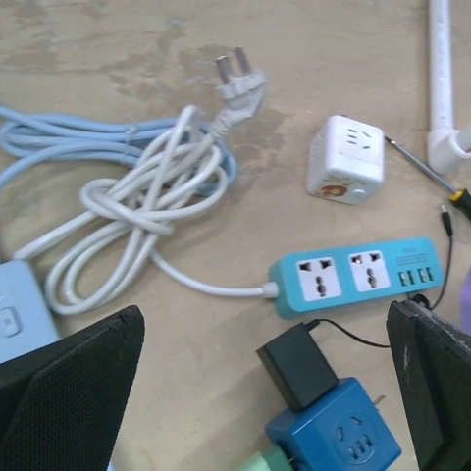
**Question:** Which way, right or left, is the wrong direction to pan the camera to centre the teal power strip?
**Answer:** Left

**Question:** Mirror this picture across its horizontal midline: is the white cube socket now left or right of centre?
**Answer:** Right

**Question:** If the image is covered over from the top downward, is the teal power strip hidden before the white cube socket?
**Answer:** No

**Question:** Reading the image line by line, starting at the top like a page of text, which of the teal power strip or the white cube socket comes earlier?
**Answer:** The white cube socket

